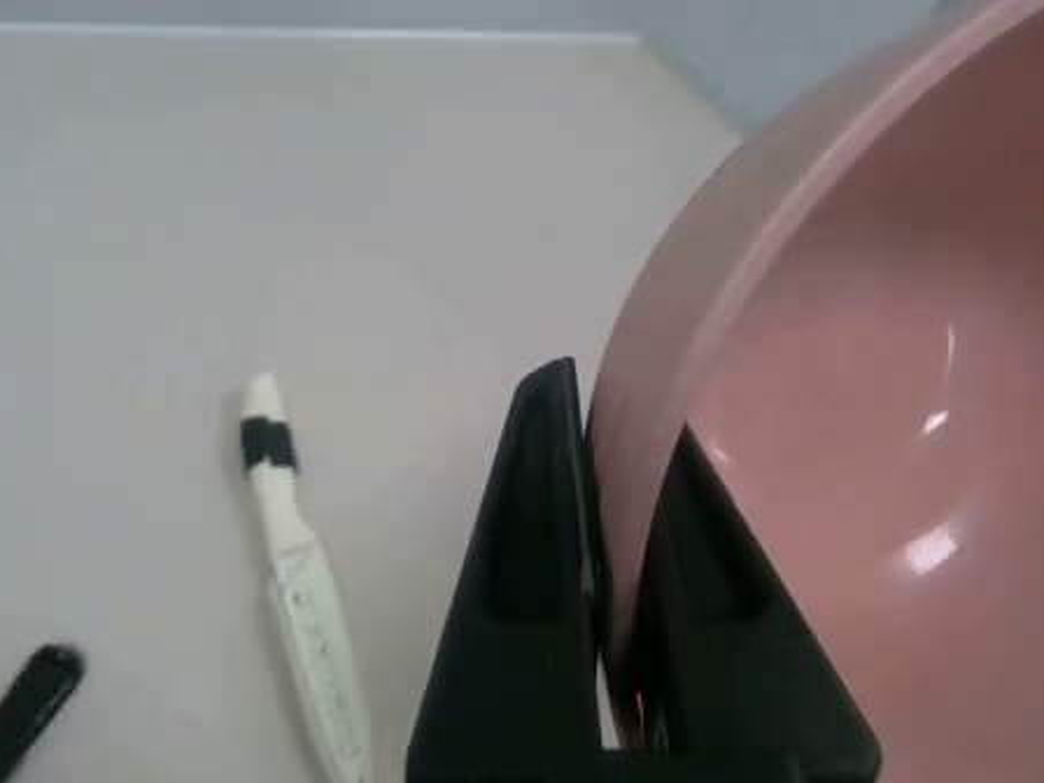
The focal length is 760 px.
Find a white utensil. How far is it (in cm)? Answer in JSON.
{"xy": [306, 595], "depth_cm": 30.9}
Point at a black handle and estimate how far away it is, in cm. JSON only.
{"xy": [17, 723], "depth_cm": 24.7}
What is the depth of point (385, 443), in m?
0.38
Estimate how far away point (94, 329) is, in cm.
35.8
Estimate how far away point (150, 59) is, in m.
0.50
